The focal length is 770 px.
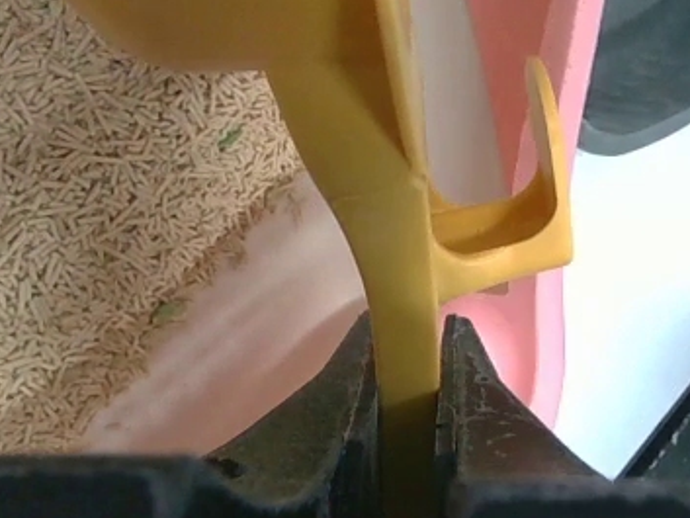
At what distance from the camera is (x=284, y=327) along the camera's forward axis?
0.278 meters

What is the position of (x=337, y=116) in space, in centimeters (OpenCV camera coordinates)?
(-0.1, -1.6, 8.5)

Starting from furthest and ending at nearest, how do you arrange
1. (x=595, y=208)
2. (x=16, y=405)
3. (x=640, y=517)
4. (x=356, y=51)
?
1. (x=595, y=208)
2. (x=16, y=405)
3. (x=356, y=51)
4. (x=640, y=517)

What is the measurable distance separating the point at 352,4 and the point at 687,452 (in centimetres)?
54.8

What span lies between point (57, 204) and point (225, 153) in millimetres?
53

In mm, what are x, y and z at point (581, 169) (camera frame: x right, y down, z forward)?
(127, -48, 398)

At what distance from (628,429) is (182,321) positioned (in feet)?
1.110

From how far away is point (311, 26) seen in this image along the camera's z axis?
76 millimetres

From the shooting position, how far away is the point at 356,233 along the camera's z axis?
0.310 feet

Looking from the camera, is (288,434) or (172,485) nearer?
(172,485)

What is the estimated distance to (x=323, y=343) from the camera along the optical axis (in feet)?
0.958

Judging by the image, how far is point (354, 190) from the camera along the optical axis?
9.2 centimetres

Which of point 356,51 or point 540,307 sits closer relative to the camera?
point 356,51

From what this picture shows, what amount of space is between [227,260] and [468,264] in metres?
0.156

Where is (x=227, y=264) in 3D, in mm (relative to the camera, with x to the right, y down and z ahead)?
(-37, 2, 255)

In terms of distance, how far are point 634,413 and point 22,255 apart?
15.72 inches

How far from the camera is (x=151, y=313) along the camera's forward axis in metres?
0.235

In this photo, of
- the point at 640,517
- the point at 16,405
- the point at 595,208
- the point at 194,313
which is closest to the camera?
the point at 640,517

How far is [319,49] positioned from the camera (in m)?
0.078

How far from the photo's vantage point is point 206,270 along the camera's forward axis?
24.9cm

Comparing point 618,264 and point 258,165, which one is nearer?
point 258,165

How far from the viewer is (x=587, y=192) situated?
406 mm

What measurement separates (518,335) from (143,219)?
11.4cm
